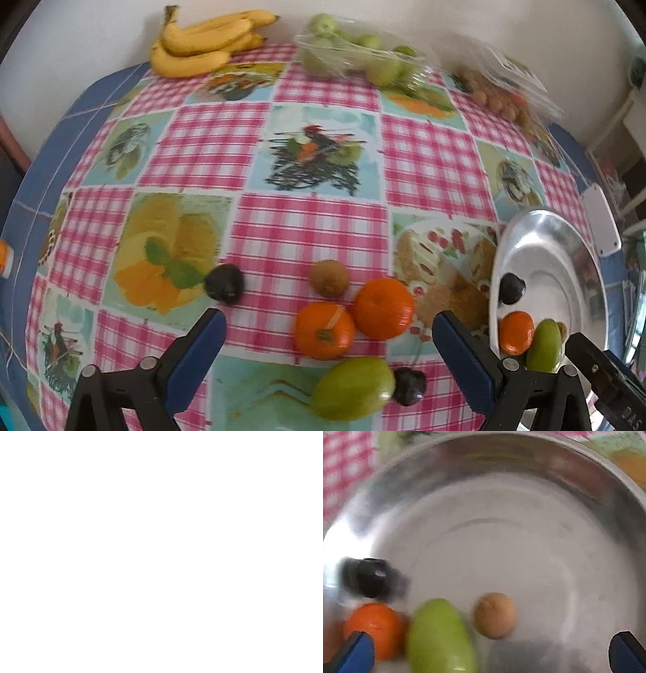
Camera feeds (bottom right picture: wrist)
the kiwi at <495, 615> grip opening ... 0.026m
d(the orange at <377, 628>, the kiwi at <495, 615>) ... 0.068m
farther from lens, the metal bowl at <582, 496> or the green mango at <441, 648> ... The metal bowl
